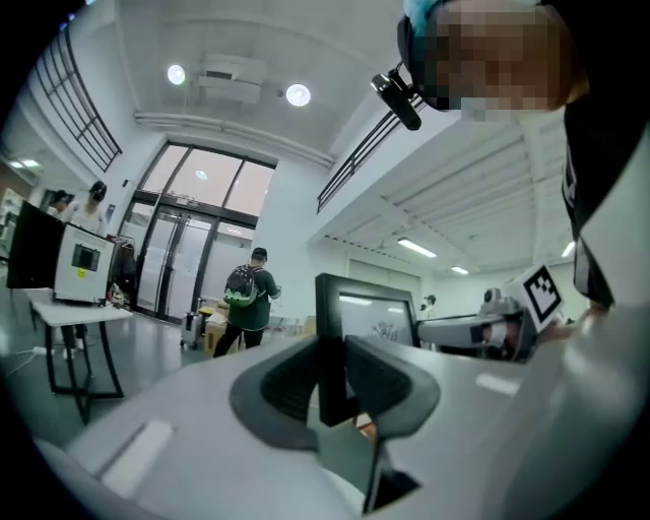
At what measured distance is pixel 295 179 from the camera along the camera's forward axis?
3686mm

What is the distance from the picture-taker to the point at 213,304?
267.1 centimetres

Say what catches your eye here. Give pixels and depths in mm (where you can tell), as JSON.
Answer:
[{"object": "desk", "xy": [66, 315]}, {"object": "backpack", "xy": [249, 295], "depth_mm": 1464}]

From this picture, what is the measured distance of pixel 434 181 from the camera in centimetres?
153.2

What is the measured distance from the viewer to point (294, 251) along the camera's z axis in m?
3.37

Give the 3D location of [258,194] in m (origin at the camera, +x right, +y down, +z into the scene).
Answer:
(-1.827, -1.646, 3.484)

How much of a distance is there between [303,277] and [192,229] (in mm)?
2787

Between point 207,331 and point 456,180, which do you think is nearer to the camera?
point 456,180

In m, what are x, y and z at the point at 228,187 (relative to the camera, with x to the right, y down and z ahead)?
(-2.542, -1.785, 3.153)

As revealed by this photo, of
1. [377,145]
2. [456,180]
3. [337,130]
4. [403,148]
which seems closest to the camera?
[403,148]

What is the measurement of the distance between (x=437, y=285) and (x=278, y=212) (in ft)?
20.55

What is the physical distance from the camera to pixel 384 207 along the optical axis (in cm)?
205.4

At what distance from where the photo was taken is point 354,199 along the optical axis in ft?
5.88

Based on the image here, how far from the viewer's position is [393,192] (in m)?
1.89

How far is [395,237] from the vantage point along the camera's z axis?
3186mm

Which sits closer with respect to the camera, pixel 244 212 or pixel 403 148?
pixel 403 148

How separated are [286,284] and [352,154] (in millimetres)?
2902

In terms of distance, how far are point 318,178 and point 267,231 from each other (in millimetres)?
2154
